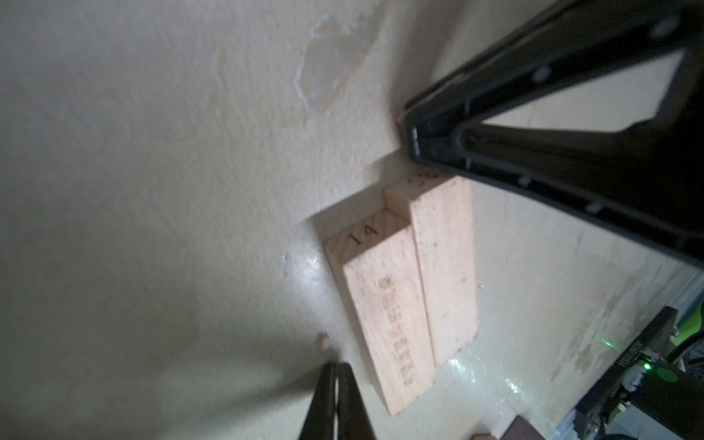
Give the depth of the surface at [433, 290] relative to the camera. 87 millimeters
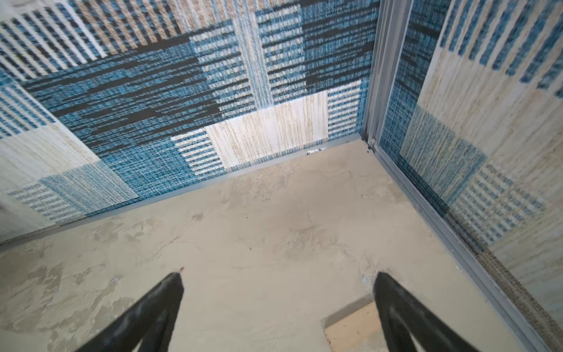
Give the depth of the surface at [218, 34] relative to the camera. 298 millimeters
